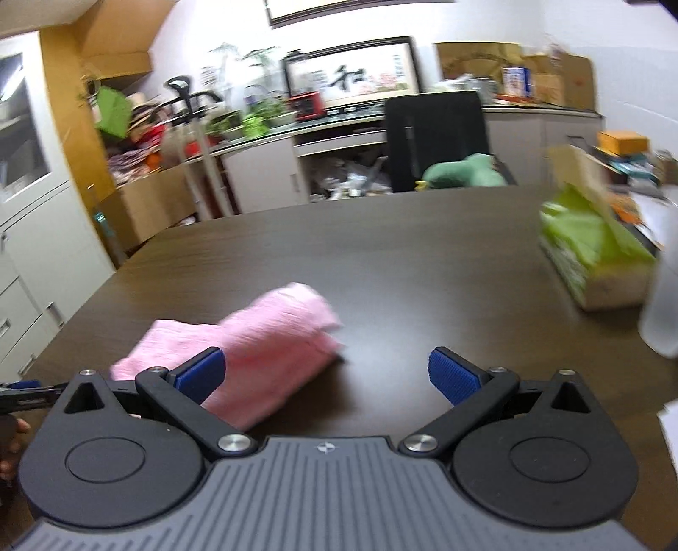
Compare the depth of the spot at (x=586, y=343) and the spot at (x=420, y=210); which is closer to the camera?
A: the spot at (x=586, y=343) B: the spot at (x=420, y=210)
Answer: A
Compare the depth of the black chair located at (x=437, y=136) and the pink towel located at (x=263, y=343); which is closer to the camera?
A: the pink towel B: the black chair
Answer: A
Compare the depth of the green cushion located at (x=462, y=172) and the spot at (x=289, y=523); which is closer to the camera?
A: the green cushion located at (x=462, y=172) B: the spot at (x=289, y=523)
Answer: B
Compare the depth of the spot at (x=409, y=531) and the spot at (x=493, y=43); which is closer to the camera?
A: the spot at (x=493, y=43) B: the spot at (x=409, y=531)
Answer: B
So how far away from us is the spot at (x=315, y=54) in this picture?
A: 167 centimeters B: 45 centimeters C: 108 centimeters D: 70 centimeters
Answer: A
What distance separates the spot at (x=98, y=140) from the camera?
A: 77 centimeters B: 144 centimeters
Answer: B
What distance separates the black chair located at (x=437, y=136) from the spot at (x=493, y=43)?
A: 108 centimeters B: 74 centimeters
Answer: A
